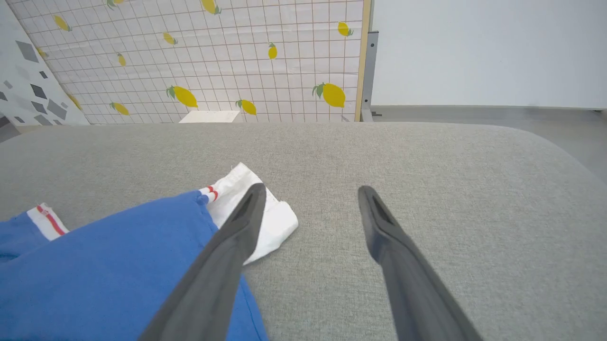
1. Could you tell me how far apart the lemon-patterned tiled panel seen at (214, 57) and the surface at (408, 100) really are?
80.8 cm
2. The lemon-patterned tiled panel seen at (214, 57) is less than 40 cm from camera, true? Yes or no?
no
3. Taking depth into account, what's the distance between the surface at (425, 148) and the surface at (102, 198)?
41.6 cm
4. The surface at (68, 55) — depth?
87.0 cm
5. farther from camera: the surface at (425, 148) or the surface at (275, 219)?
the surface at (425, 148)
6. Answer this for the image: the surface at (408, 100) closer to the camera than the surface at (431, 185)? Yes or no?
no
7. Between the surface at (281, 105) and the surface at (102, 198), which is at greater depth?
the surface at (281, 105)
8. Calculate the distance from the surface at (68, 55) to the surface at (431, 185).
131.8 cm
